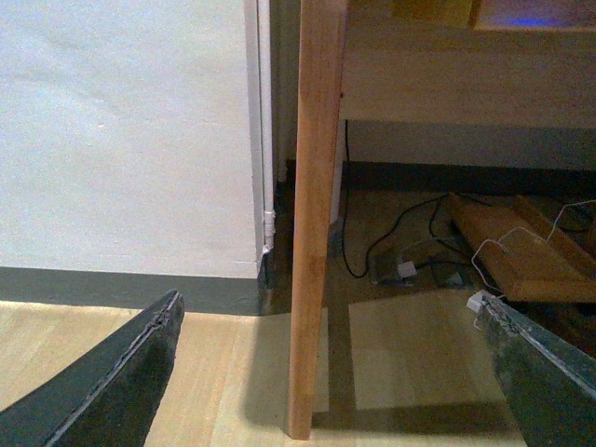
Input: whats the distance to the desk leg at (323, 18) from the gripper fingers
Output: 28.7 cm.
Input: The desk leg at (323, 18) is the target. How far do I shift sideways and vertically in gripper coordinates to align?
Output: Right 1.3 cm, up 6.8 cm.
